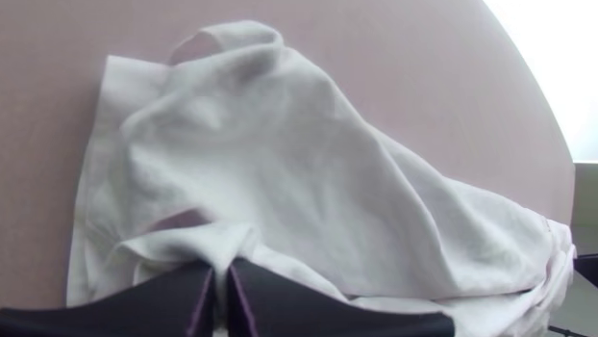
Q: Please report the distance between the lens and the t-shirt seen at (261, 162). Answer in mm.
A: 141
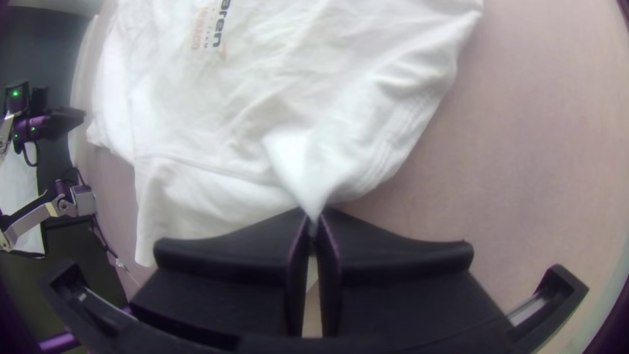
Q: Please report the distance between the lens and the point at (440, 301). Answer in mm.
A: 31
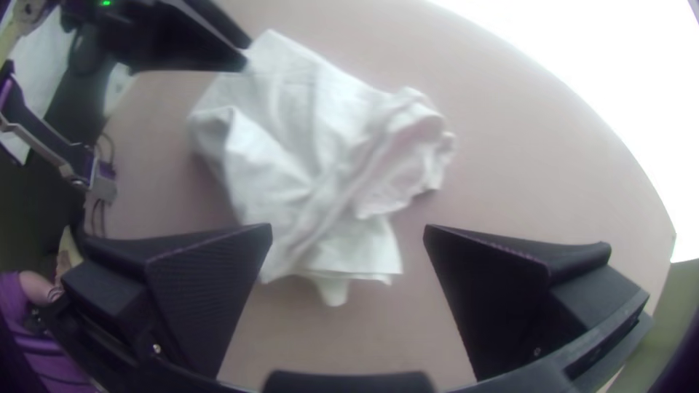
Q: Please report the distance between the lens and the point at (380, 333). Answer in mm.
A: 206
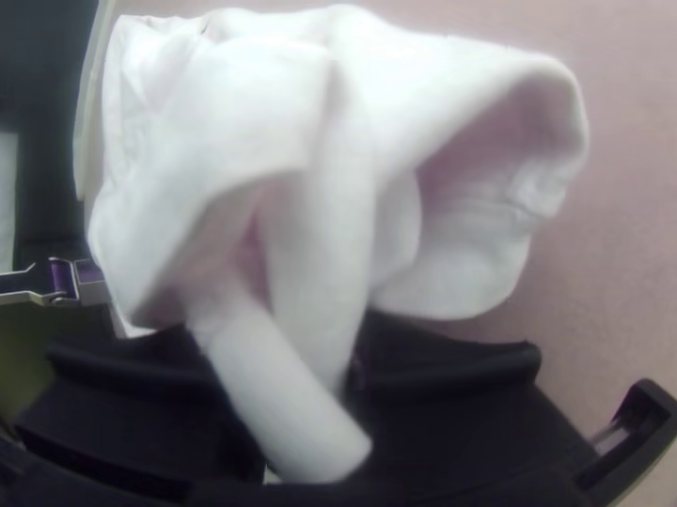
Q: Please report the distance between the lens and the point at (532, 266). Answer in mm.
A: 86
